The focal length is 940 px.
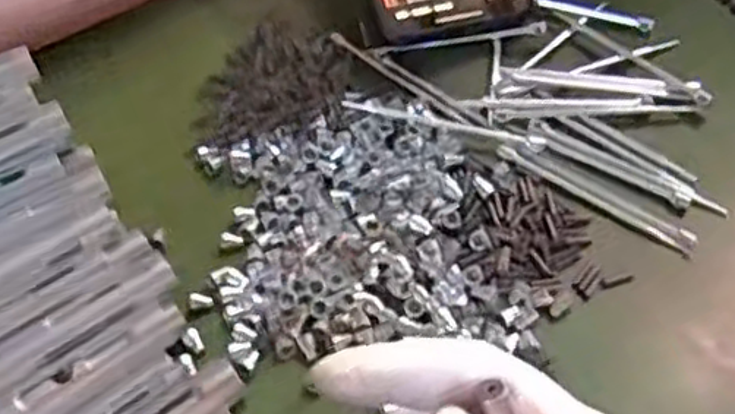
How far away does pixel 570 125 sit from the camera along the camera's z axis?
41.2 cm

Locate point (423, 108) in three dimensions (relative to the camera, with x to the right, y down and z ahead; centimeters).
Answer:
(2.6, -4.5, 42.0)

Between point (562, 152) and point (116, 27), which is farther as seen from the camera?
point (116, 27)

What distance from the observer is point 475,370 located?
0.843ft

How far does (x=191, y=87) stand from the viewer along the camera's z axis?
441mm

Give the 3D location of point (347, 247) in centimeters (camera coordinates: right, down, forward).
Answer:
(-0.8, 1.6, 38.1)

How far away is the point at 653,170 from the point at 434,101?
10.1 cm

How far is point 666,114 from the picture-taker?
0.407 metres

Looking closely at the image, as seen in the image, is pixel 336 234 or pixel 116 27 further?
pixel 116 27

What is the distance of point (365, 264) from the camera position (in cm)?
37.6

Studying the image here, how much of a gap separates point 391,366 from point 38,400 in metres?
0.146

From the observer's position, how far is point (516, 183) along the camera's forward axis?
397 mm

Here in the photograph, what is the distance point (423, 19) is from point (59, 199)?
0.584 feet

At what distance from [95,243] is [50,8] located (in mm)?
132

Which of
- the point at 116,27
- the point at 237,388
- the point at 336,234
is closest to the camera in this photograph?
the point at 237,388

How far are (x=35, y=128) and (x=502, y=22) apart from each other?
8.37 inches

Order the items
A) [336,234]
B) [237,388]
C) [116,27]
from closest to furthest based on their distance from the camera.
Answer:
[237,388] < [336,234] < [116,27]

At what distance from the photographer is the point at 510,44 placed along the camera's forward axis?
1.450 feet

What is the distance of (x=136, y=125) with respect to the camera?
429 mm

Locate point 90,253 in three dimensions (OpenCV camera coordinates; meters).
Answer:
(-0.109, 0.018, 0.374)

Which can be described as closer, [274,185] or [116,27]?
[274,185]

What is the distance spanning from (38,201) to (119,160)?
0.046 m

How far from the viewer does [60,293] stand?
0.362 meters
